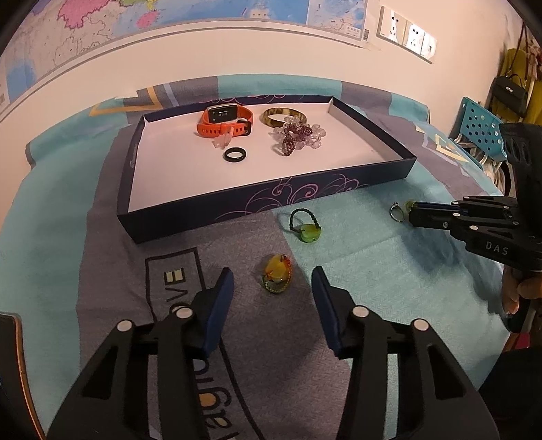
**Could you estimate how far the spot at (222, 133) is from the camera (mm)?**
~220 mm

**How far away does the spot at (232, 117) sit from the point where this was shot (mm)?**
~258 mm

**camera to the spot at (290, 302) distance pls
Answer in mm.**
~121 mm

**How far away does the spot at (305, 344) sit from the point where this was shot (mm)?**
~105 mm

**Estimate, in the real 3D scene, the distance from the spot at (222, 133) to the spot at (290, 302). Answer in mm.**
~189 mm

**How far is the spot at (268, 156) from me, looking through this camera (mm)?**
~212 mm

